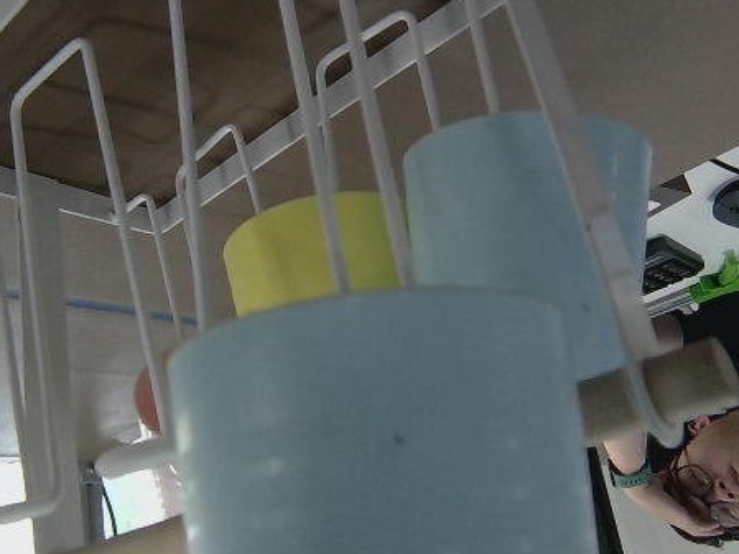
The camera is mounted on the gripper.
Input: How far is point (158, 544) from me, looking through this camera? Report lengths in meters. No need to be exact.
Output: Roughly 0.23 m.
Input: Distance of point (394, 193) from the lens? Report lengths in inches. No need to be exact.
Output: The camera is 6 in from point (394, 193).
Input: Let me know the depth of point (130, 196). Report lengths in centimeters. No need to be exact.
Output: About 36 cm.
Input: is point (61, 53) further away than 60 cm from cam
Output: Nope.
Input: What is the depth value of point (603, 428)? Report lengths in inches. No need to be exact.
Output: I'd estimate 6 in.
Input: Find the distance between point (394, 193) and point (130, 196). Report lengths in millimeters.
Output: Somewhere around 241 mm.
